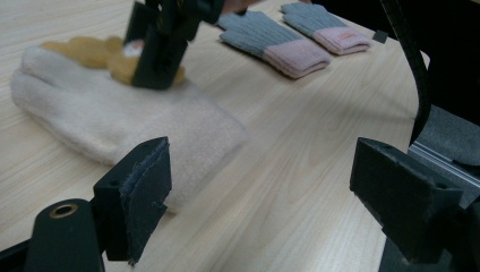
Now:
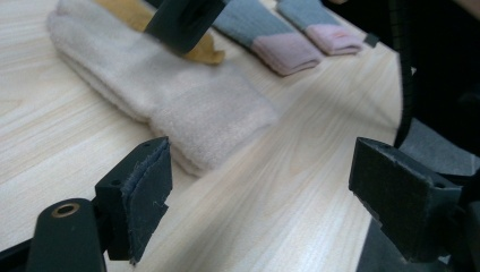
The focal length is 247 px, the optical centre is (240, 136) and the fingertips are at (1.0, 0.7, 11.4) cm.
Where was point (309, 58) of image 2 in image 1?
[319, 60]
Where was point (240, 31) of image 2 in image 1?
[251, 43]
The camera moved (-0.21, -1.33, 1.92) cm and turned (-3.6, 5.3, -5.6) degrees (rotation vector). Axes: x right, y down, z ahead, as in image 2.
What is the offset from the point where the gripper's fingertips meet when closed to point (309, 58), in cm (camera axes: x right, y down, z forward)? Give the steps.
Same point in image 1: (319, 60)
Lens distortion: small
With the camera's turn undone = (319, 60) rotated by (3.6, -5.3, 5.6) degrees = (303, 52)
Disparity in x = 303 − 309 = -6 px, too small to triangulate
Depth by eye ≈ 27.0 cm
Right of the camera = (x − centre x) × depth ÷ focal length = (309 − 240) × 27.0 ÷ 247 = 7.5 cm
Down from the camera = (y − centre y) × depth ÷ focal length = (58 − 136) × 27.0 ÷ 247 = -8.5 cm
Offset = (right, down, depth) − fingertips = (7.5, -8.5, 27.0) − (1.0, 0.7, 11.4) = (6.5, -9.2, 15.6) cm
Between the fingers? no
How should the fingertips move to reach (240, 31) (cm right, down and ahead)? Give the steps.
Same point in image 1: (251, 43)
Lens distortion: small
With the camera's turn undone = (251, 43) rotated by (3.6, -5.3, 5.6) degrees = (238, 25)
Disparity in y = 25 − 31 = -6 px, too small to triangulate
Depth by eye ≈ 27.2 cm
Right of the camera = (x − centre x) × depth ÷ focal length = (240 − 240) × 27.2 ÷ 247 = 0.0 cm
Down from the camera = (y − centre y) × depth ÷ focal length = (31 − 136) × 27.2 ÷ 247 = -11.6 cm
Offset = (right, down, depth) − fingertips = (0.0, -11.6, 27.2) − (1.0, 0.7, 11.4) = (-1.0, -12.3, 15.8) cm
Between the fingers? no
